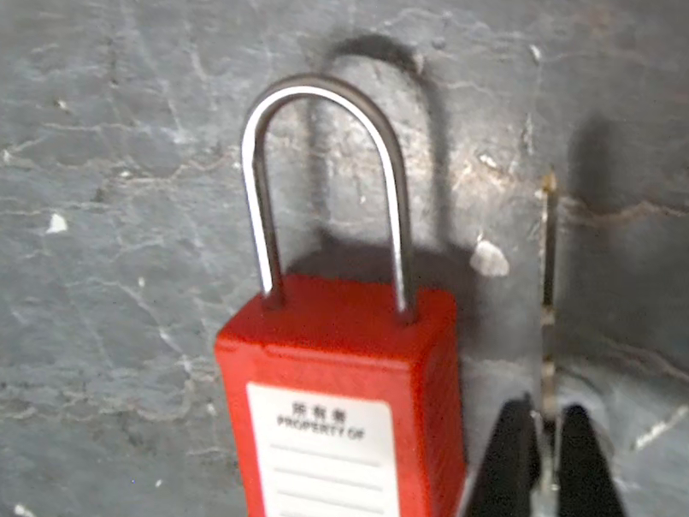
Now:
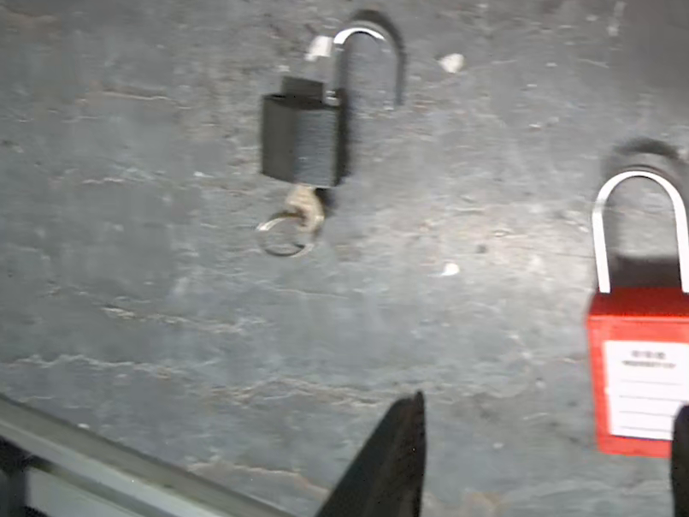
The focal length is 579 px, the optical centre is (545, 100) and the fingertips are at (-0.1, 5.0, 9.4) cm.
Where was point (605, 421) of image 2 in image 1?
[257, 502]
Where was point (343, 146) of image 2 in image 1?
out of view
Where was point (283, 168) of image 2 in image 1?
out of view
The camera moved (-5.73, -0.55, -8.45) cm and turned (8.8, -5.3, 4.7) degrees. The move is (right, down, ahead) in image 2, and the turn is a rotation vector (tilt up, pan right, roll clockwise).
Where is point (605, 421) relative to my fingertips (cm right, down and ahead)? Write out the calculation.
In image 1: (257, 502)
Lens distortion: small
Without the rotation = (257, 502) rotated by (-8.8, 5.3, -4.7) degrees = (328, 653)
Disparity in x = 328 - 605 = -277 px
Pixels from centre = 328 - 545 = -217 px
Depth = (focal length × move right - pixels from centre × move ahead) / disparity = (579 × (-5.73) - (-217) × (-8.45)) / (-277) = (-3317.67 - 1833.65) / (-277) = -5151.32 / (-277) = 18.6 cm
Right of the camera ≈ 2.0 cm
Down from the camera ≈ 9.7 cm
From the fingertips = (right, down, depth) - fingertips = (2.0, 9.7, 18.6) - (-0.1, 5.0, 9.4) = (2.1, 4.7, 9.2) cm
Between the fingers? no
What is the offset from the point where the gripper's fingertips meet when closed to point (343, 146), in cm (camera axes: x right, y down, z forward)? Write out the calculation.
In image 1: out of view, so can't triangulate
Depth ≈ 21.4 cm
Right of the camera = (x - centre x) × depth / focal length = (343 - 545) × 21.4 / 579 = -7.5 cm
Down from the camera = (y - centre y) × depth / focal length = (146 - 100) × 21.4 / 579 = 1.7 cm
From the fingertips = (right, down, depth) - fingertips = (-7.5, 1.7, 21.4) - (-0.1, 5.0, 9.4) = (-7.4, -3.3, 12.0) cm
Between the fingers? no
